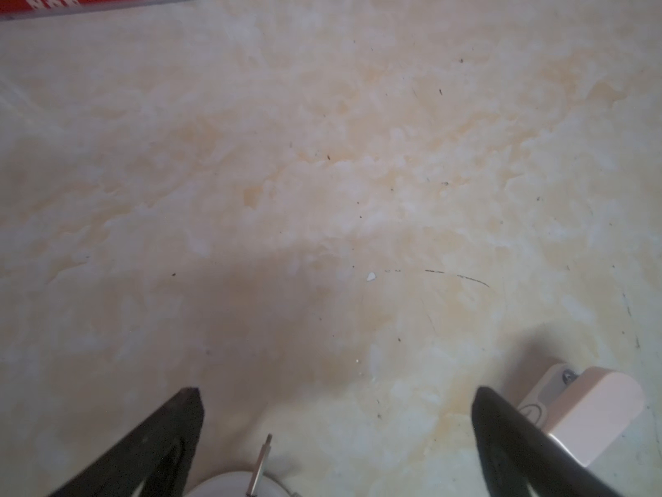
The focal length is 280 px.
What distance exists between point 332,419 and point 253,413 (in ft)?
0.163

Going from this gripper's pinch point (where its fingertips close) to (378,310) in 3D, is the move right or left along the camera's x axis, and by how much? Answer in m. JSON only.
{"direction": "right", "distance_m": 0.033}

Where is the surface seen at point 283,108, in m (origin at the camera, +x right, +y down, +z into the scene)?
(-0.043, -0.120, 0.256)

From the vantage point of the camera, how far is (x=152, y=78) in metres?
0.265

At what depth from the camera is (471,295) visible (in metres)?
0.204

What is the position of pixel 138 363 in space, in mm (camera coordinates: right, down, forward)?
(-126, 70, 186)

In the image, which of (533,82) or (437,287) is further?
(533,82)

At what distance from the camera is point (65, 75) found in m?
0.264

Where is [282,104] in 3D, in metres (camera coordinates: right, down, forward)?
(-0.044, -0.124, 0.258)

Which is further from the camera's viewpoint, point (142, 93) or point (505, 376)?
point (142, 93)

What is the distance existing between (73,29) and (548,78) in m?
0.479

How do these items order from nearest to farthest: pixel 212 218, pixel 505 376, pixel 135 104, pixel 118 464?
pixel 118 464
pixel 505 376
pixel 212 218
pixel 135 104

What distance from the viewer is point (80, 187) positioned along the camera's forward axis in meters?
0.226

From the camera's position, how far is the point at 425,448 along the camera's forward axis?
0.173 m

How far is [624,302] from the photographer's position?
8.06 inches

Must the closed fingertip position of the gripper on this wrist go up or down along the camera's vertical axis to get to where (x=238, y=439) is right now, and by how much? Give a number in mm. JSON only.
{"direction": "down", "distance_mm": 59}

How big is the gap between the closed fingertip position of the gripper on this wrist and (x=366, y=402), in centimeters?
9.8

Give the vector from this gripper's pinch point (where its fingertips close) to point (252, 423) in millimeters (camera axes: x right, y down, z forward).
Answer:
(-49, 52, 81)

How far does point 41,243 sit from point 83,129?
0.099m

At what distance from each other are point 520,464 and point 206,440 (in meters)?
0.171

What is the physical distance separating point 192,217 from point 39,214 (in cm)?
11.7

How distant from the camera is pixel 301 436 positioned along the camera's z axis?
0.174m

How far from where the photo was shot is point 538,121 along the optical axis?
0.257 metres

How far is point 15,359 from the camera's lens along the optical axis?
18.5 cm

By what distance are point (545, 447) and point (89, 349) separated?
0.244 metres

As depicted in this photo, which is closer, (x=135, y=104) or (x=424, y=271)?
(x=424, y=271)

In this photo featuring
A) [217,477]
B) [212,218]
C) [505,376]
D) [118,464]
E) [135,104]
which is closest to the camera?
[118,464]
